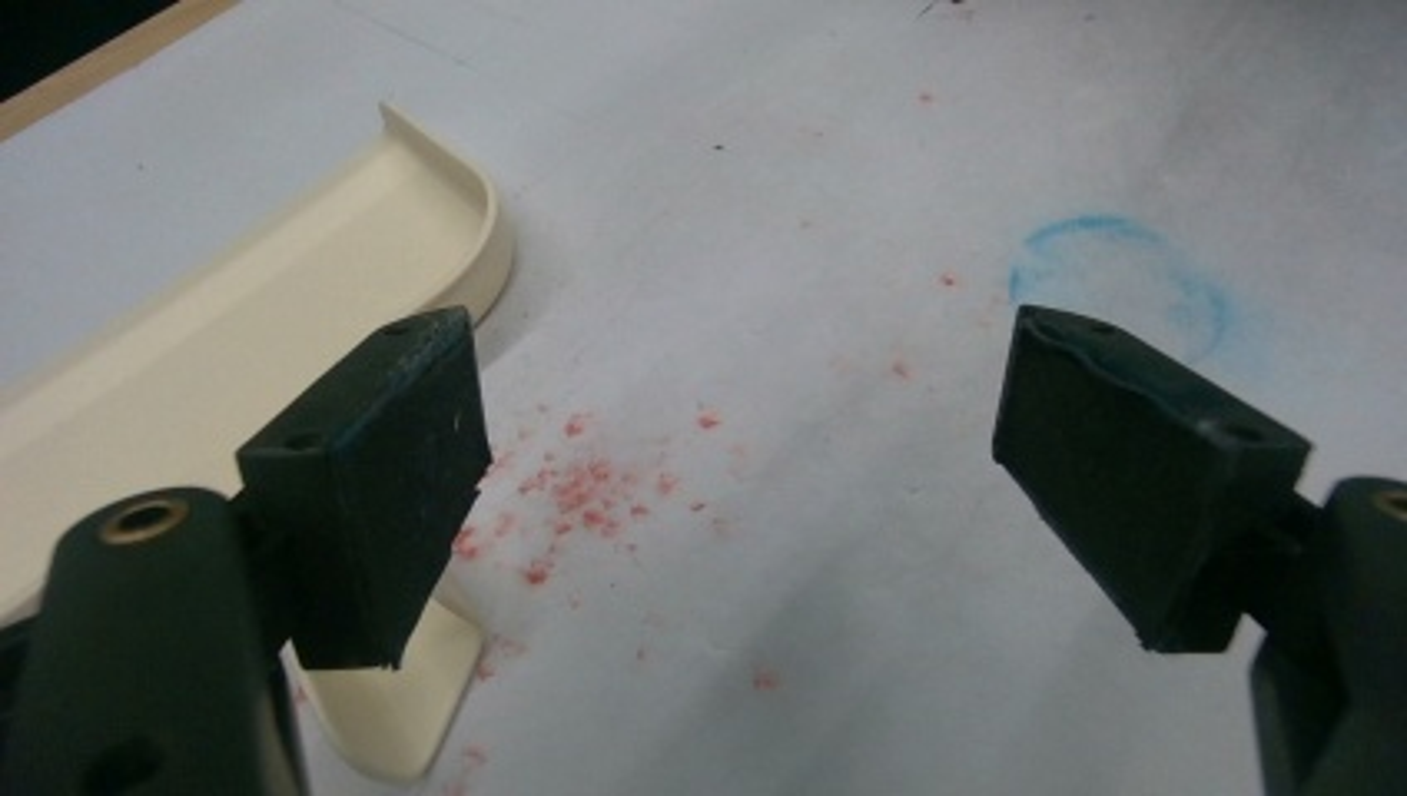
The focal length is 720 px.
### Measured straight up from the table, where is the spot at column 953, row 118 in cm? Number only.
0

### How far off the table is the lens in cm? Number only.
14

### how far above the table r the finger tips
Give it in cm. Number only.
5

